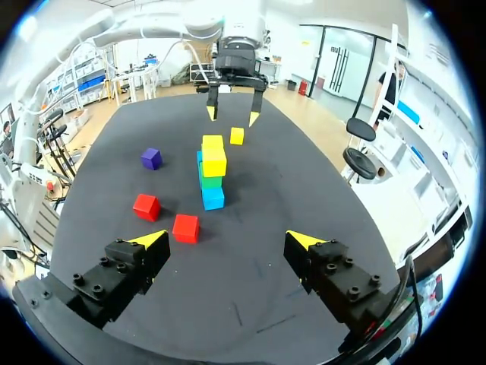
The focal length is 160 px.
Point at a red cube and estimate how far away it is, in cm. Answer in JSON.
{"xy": [184, 231], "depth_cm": 19.2}
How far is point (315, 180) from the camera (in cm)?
32.6
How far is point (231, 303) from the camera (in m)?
0.155
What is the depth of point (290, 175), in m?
0.329
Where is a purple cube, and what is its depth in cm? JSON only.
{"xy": [150, 157], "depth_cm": 28.4}
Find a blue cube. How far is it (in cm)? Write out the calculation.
Position in the image: (213, 197)
Opposite edges: (202, 199), (224, 197)
Size in pixels = sqrt((224 - 202)**2 + (199 - 197)**2) = 22 px
Physical size ~ 3.3 cm
Depth = focal length * physical size / size in pixels = 160 * 3.3 / 22 = 24.0 cm
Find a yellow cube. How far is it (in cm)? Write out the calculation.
Position in the image: (215, 161)
Opposite edges: (214, 148), (214, 176)
Size in pixels = 176 - 148 = 28 px
Physical size ~ 3.8 cm
Depth = focal length * physical size / size in pixels = 160 * 3.8 / 28 = 21.7 cm
